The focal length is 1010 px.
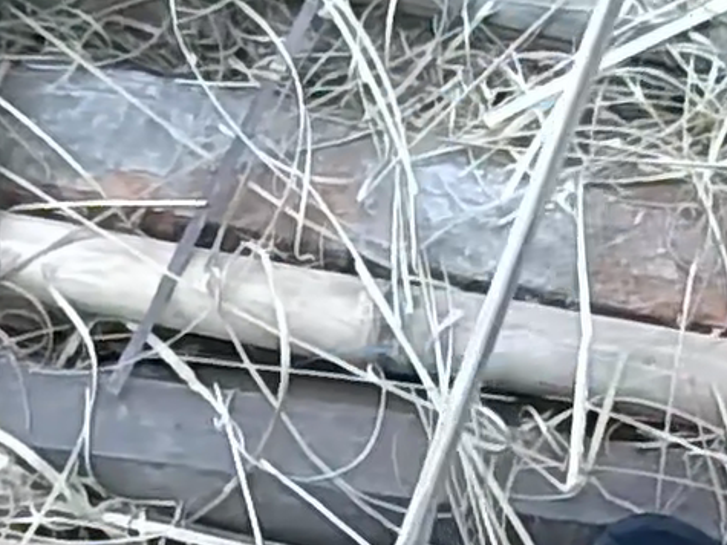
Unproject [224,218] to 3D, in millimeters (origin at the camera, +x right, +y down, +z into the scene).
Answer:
(-80, -33, 586)

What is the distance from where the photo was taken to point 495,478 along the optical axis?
0.533 meters

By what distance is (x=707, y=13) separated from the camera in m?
0.586

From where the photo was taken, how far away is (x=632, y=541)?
0.501 metres

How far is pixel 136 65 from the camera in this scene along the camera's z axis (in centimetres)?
69.6

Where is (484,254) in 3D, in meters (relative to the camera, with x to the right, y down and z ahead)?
(0.072, -0.012, 0.594)

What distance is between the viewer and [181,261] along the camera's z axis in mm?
581

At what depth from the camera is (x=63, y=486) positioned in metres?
0.556

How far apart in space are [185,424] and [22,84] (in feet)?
0.904

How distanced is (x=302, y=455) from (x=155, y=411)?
0.091 metres

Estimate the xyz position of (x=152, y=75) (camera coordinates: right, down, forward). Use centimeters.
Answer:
(-14.5, -13.7, 69.3)

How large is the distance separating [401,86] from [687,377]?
0.242 meters

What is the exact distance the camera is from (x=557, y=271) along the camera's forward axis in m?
0.586

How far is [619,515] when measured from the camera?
20.65 inches

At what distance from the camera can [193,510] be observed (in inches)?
22.59

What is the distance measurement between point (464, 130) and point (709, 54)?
155 mm
